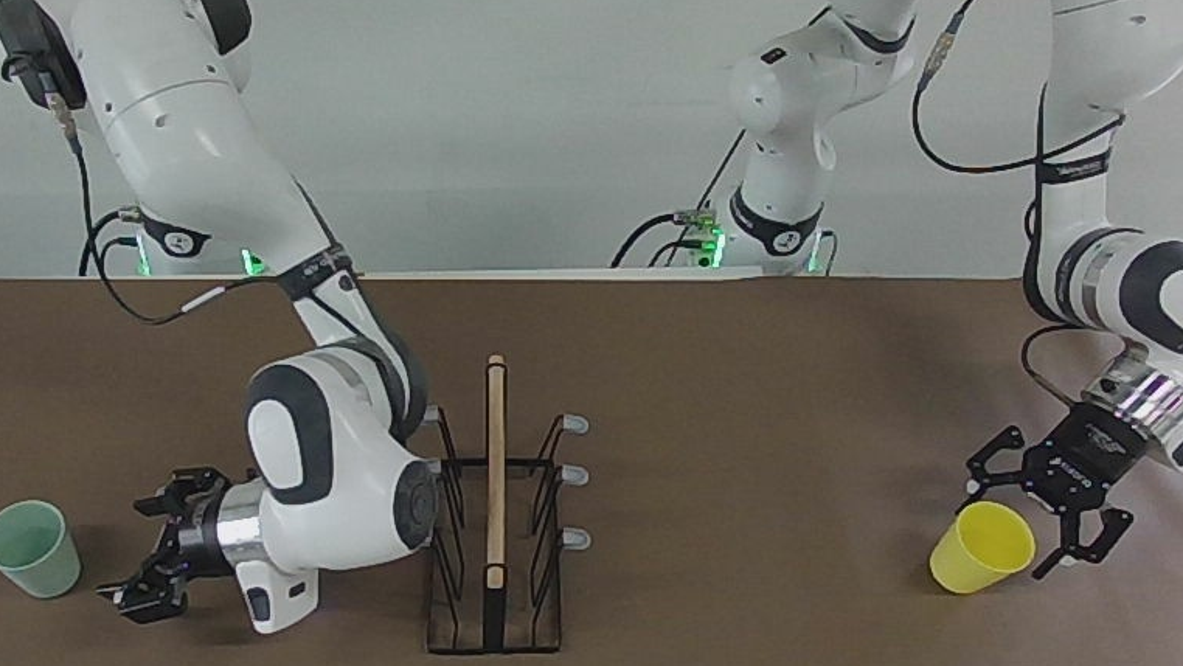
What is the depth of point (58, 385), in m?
1.130
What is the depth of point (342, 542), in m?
0.739
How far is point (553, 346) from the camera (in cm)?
118.1
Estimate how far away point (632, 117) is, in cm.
177.8
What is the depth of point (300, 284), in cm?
82.3
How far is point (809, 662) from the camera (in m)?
0.943
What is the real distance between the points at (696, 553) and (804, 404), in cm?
25.5
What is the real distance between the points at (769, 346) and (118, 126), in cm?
78.8
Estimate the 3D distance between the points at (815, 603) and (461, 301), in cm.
56.5
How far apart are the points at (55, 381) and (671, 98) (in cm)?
120.2
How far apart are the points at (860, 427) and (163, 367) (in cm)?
82.8
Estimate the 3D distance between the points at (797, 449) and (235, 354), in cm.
67.8
